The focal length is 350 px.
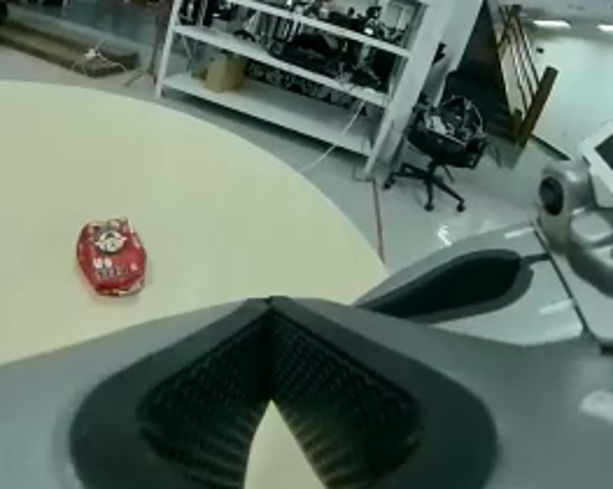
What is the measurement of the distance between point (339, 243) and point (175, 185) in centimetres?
26.3

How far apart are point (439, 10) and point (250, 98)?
1.71 metres

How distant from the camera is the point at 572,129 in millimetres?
4541

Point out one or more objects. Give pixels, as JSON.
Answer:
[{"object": "wrapper", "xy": [113, 254]}]

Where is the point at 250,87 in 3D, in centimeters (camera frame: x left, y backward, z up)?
(49.6, -292.4, 141.2)

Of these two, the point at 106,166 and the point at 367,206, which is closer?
the point at 106,166

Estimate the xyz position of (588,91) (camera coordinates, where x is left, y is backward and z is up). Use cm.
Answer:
(-424.2, -419.4, 191.8)

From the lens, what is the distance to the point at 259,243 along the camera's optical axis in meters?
0.49

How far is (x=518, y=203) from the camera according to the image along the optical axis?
323.6 cm

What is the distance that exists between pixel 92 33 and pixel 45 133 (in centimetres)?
351.3

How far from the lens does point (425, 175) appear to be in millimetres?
2722

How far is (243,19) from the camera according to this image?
2845 millimetres

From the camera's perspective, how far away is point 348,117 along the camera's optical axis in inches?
117.77

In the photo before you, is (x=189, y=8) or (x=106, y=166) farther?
(x=189, y=8)

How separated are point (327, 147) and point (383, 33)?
103.5 cm

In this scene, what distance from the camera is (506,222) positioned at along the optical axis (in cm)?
281.2

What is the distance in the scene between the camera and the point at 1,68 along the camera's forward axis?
2004 mm

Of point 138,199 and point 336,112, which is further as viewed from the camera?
point 336,112
